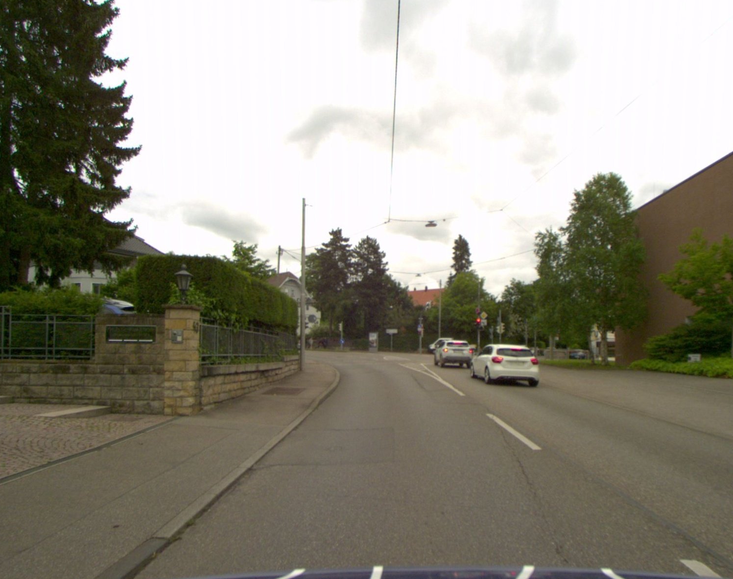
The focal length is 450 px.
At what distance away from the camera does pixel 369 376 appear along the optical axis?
791 inches

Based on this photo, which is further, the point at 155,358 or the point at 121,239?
the point at 121,239

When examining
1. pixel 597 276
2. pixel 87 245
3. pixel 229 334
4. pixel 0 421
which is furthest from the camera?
pixel 597 276

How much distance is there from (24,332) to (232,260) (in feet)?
53.6

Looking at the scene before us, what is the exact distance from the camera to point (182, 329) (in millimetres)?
8557

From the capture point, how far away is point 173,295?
9592mm

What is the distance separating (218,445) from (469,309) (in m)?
54.4

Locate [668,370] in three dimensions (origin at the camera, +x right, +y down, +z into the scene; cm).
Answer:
(1376, 369, 1951)

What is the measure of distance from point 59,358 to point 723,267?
2139 cm

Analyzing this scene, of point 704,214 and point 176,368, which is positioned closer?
point 176,368

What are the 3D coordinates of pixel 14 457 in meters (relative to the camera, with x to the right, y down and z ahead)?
(-4.54, 2.18, 5.68)

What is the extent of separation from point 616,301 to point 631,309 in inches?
101

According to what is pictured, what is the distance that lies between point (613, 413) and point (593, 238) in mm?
18736

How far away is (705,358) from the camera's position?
61.3 feet

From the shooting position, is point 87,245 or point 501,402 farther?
point 87,245

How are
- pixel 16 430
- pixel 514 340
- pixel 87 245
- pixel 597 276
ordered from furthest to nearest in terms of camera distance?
pixel 514 340 > pixel 597 276 > pixel 87 245 > pixel 16 430

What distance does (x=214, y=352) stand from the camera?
32.9ft

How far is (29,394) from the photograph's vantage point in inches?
338

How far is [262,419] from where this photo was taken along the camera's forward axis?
30.3 feet

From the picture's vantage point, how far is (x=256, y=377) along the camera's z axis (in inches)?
492

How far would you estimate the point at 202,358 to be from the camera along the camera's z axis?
910cm

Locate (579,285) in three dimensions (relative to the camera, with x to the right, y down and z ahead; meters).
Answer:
(11.49, -0.17, 23.81)

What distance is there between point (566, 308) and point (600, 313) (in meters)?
1.71
